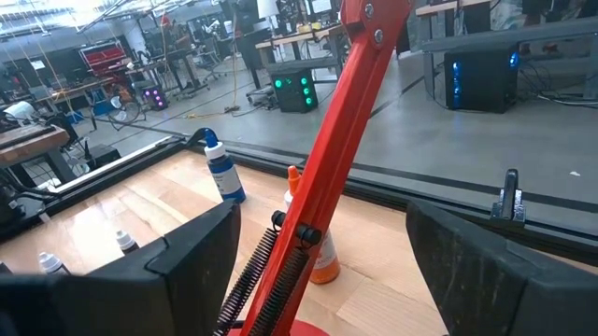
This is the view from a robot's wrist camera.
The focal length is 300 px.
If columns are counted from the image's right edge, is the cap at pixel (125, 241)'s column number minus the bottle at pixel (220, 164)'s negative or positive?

positive

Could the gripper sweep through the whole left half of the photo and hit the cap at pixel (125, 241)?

yes

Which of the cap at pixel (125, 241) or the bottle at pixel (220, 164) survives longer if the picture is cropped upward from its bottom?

the bottle

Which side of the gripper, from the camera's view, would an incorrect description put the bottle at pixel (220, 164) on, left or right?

right

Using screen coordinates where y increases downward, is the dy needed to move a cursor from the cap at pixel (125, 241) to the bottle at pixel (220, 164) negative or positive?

negative

